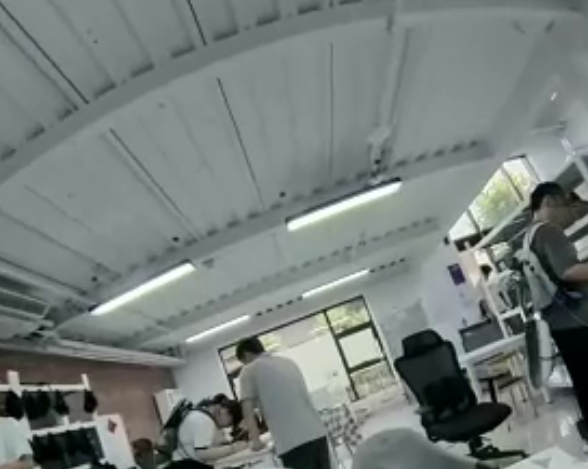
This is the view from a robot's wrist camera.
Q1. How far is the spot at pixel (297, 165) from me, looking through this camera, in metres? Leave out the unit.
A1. 3.14

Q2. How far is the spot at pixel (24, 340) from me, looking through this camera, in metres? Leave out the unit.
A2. 2.87

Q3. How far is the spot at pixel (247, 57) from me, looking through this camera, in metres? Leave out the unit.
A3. 1.84

